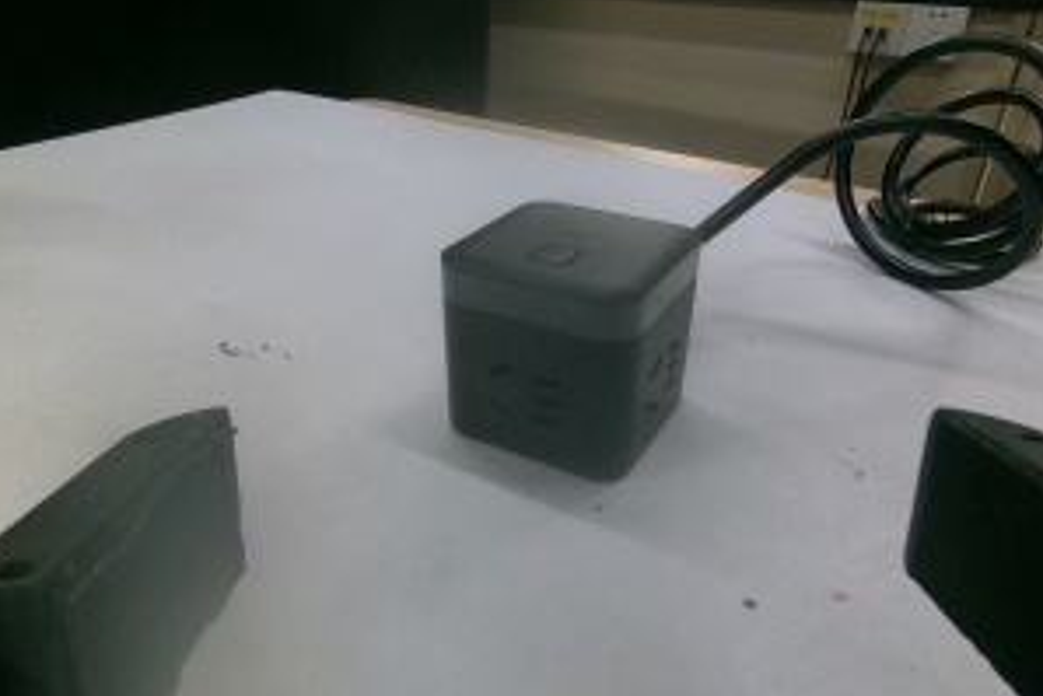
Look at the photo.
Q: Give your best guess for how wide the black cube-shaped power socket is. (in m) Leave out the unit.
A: 0.07
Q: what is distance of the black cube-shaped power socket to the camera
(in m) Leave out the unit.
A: 0.19
